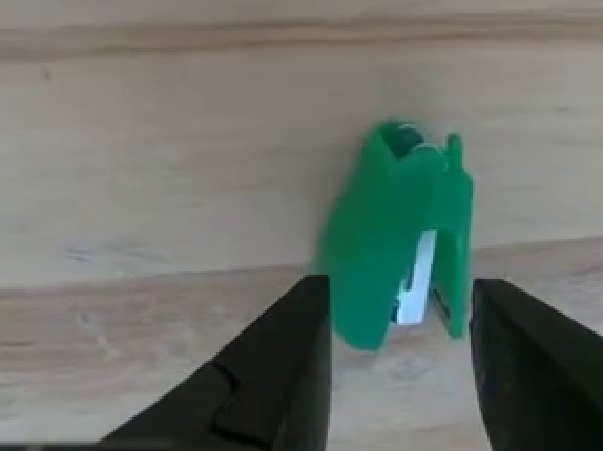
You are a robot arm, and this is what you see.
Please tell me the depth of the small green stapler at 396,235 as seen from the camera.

approximately 0.121 m

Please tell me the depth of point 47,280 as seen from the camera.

approximately 0.131 m

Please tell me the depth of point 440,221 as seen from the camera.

approximately 0.119 m

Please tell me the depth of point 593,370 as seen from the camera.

approximately 0.073 m

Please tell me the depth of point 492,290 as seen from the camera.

approximately 0.099 m

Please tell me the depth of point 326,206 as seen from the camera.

approximately 0.131 m

